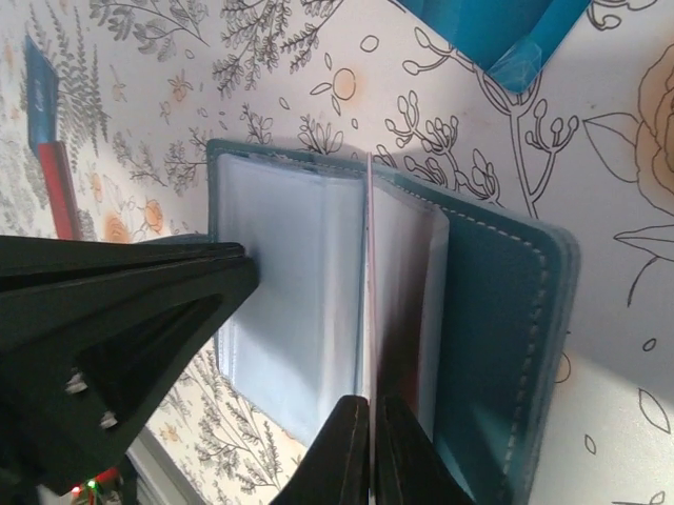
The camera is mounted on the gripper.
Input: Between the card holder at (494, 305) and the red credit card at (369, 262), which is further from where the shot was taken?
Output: The red credit card
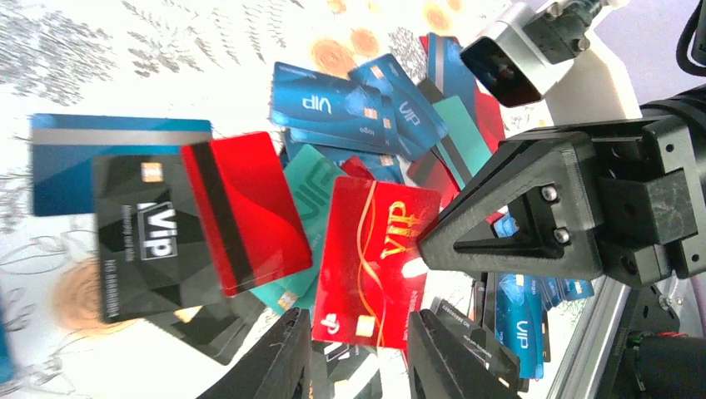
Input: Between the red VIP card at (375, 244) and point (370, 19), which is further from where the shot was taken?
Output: Point (370, 19)
